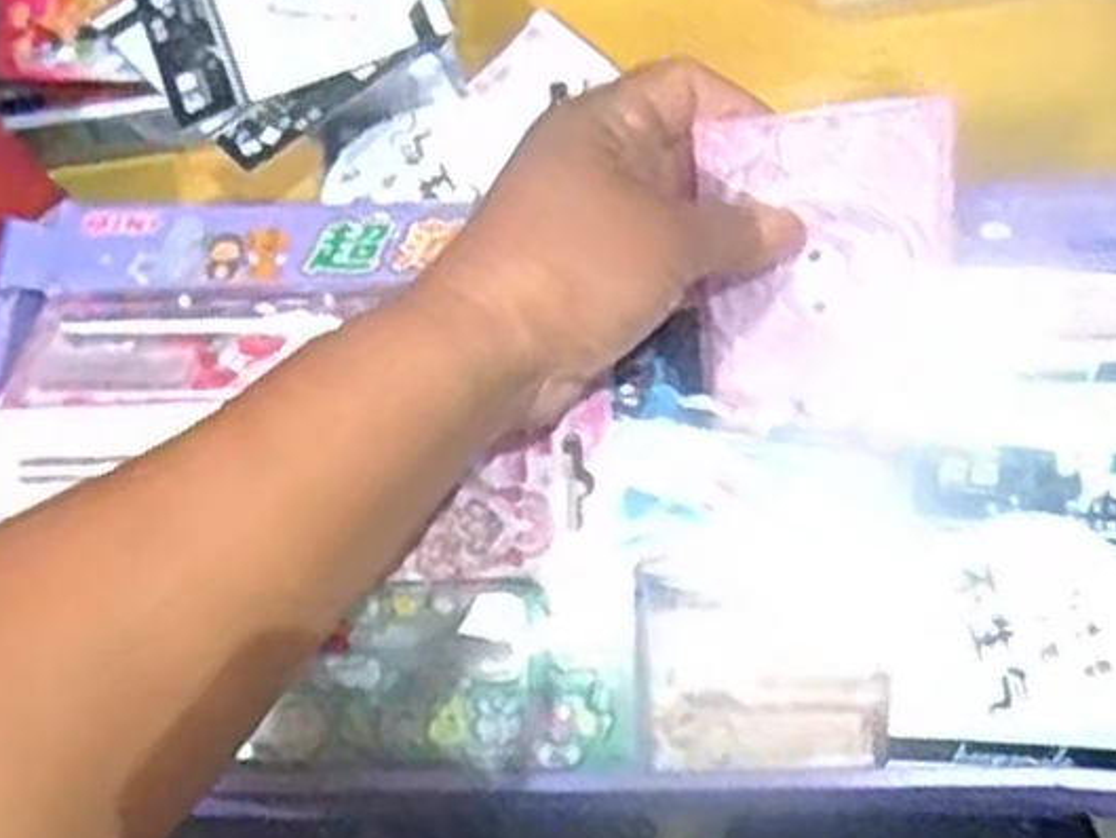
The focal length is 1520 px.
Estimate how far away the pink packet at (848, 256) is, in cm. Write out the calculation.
Edge pixels: (791, 112), (791, 420)
Physical span ≈ 9.4 cm
Span in the image = 420 - 112 = 308 px
Distance from the camera = focal length * physical span / span in the image = 1520 * 9.4 / 308 = 46.4 cm
